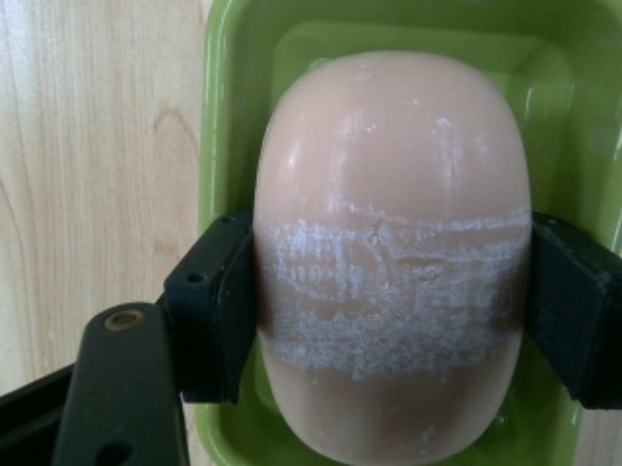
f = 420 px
distance camera the green soap dish at (613, 88)
Use cm. 7.9
I want to know how far pixel (514, 332) is from the camera. Use cm. 7.5
Let me know the depth of the pale pink oval soap bar at (389, 253). Use cm. 6.5
Estimate the distance from the camera to pixel (275, 80). Use cm. 10.2
Depth estimate for pixel (319, 113), please. Use cm. 6.8
How much distance separates the camera from pixel (103, 22), in cm? 12.7
